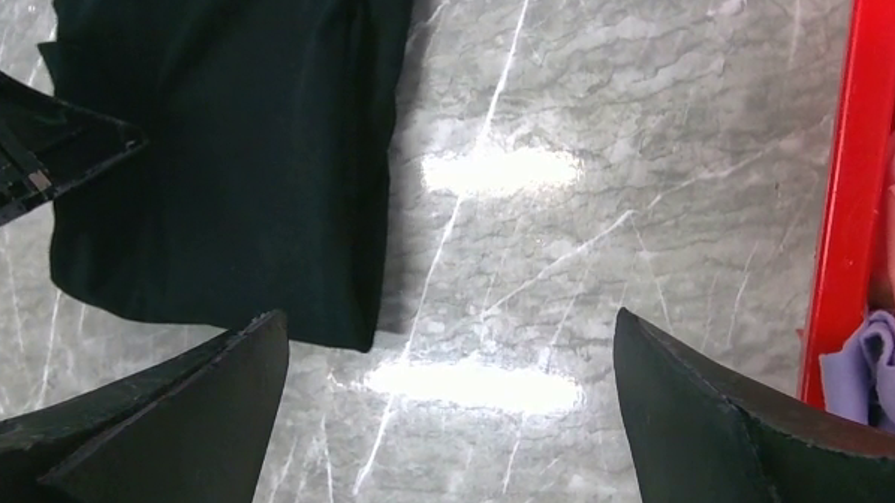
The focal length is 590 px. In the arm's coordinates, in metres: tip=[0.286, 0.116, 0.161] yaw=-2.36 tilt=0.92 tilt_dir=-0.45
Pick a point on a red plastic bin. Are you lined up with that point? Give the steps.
Red plastic bin: pixel (891, 59)
Spot straight below the gripper: (585, 285)
Offset right in the image: about 0.109 m
Offset up in the image: about 0.075 m
Image right, in the arm's axes = (cos(yaw), sin(yaw)) = (cos(-2.36), sin(-2.36)) = (-0.710, -0.704)
Image up, in the arm's axes = (-sin(yaw), cos(yaw)) = (0.704, -0.710)
Move = offset right * image right + offset up * image up = 0.109 * (-0.710, -0.704) + 0.075 * (0.704, -0.710) = (-0.025, -0.130) m
New position = tip + move = (0.286, 0.116) + (-0.025, -0.130) = (0.261, -0.014) m
Distance to move = sqrt((-0.025)^2 + (-0.130)^2) = 0.132 m
Lined up (within 0.02 m)? 0.132 >= 0.02, so no
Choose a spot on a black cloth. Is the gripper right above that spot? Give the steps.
Black cloth: pixel (252, 54)
Spot straight below the gripper: (585, 285)
Offset right in the image: about -0.184 m
Offset up in the image: about 0.127 m
Image right, in the arm's axes = (cos(yaw), sin(yaw)) = (cos(-2.36), sin(-2.36)) = (-0.710, -0.704)
Image up, in the arm's axes = (-sin(yaw), cos(yaw)) = (0.704, -0.710)
Move = offset right * image right + offset up * image up = -0.184 * (-0.710, -0.704) + 0.127 * (0.704, -0.710) = (0.220, 0.039) m
New position = tip + move = (0.286, 0.116) + (0.220, 0.039) = (0.506, 0.155) m
Distance to move = sqrt(0.220^2 + 0.039^2) = 0.223 m
Lined up (within 0.02 m)? 0.223 >= 0.02, so no
